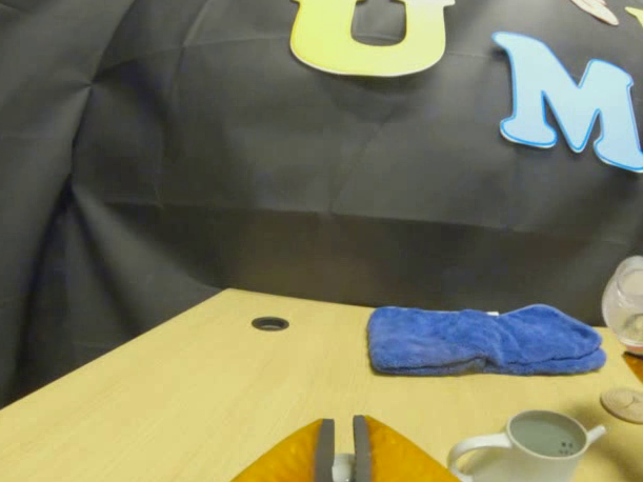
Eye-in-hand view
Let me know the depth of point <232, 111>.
Depth: 61.1 cm.
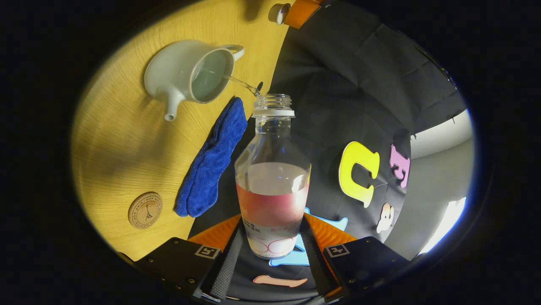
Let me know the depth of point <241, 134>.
Depth: 38.7 cm.
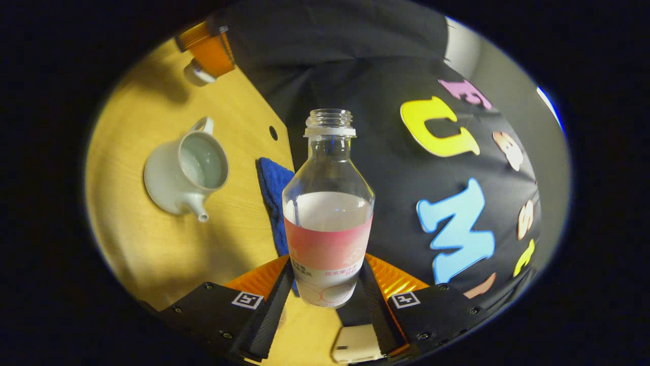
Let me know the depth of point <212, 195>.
Depth: 16.8 cm.
